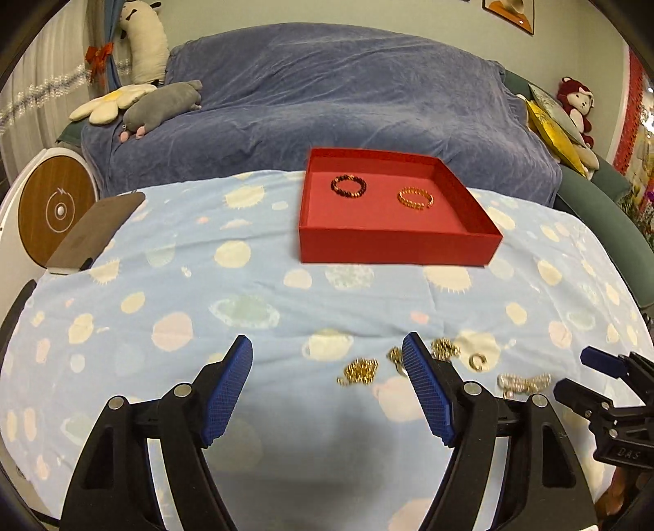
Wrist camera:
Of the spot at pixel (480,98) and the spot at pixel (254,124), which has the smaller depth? spot at pixel (254,124)
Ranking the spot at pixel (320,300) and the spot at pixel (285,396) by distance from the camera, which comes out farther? spot at pixel (320,300)
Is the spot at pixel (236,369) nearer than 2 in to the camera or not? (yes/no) no
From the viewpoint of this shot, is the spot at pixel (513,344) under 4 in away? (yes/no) no
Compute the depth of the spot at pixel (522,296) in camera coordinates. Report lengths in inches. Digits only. 10.0
